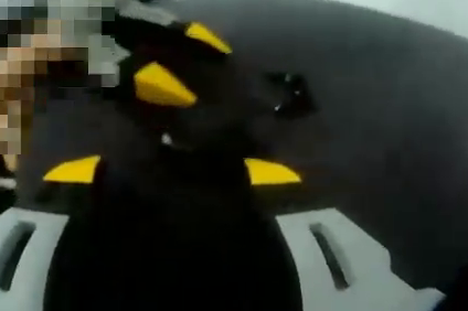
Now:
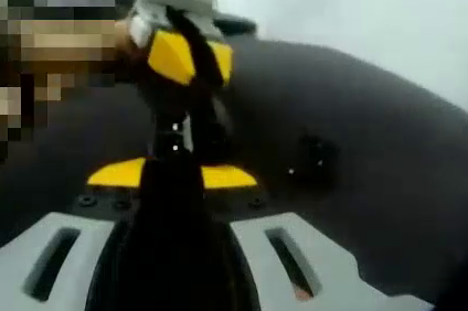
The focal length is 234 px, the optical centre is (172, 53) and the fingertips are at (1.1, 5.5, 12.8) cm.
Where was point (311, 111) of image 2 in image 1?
[262, 50]
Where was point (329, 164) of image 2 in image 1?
[304, 90]
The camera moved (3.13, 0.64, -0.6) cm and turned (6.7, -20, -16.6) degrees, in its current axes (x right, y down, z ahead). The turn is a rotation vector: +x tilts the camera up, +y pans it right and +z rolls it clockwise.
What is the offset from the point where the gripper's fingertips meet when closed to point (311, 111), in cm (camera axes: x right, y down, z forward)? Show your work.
Same point in image 1: (262, 50)
Lens distortion: too large to triangulate
Estimated depth ≈ 22.4 cm
Right of the camera ≈ 15.7 cm
Down from the camera ≈ 6.5 cm
Offset = (right, down, depth) - fingertips = (15.7, 6.5, 22.4) - (1.1, 5.5, 12.8) = (14.6, 1.0, 9.6) cm
Between the fingers? no
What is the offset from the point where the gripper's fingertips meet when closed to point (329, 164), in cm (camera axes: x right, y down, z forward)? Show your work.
Same point in image 1: (304, 90)
Lens distortion: too large to triangulate
Estimated depth ≈ 13.4 cm
Right of the camera ≈ 12.0 cm
Down from the camera ≈ 8.5 cm
Offset = (right, down, depth) - fingertips = (12.0, 8.5, 13.4) - (1.1, 5.5, 12.8) = (10.9, 3.0, 0.6) cm
Between the fingers? no
